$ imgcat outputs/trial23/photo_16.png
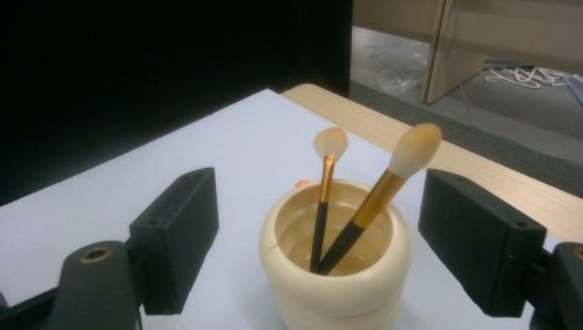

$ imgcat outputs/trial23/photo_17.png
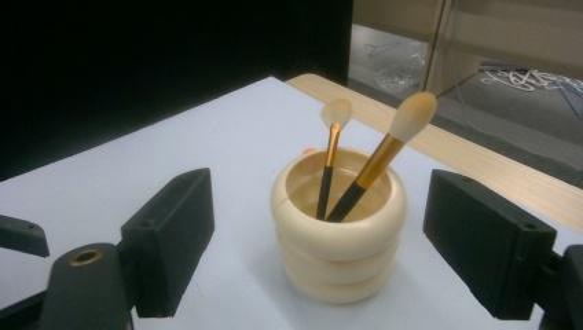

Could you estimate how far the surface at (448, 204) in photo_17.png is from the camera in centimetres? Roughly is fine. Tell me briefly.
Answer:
The camera is 9 cm from the surface at (448, 204) in photo_17.png.
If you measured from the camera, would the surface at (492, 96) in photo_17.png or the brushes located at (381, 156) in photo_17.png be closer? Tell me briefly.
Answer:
Looks like the brushes located at (381, 156) in photo_17.png.
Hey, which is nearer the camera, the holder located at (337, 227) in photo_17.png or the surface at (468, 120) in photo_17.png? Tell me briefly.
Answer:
The holder located at (337, 227) in photo_17.png sits closer.
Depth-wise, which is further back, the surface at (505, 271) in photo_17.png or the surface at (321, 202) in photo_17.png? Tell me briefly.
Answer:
The surface at (321, 202) in photo_17.png sits farther back.
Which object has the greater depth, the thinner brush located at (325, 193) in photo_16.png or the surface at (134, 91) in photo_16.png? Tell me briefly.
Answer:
My answer is the surface at (134, 91) in photo_16.png.
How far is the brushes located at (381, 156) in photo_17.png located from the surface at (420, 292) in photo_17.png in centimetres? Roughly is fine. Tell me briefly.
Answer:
Approximately 13 cm.
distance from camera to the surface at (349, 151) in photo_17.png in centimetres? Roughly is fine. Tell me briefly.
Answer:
The depth is 25 cm.
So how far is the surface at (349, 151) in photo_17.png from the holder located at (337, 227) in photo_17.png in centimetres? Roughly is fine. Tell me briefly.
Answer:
Roughly 8 cm in a straight line.
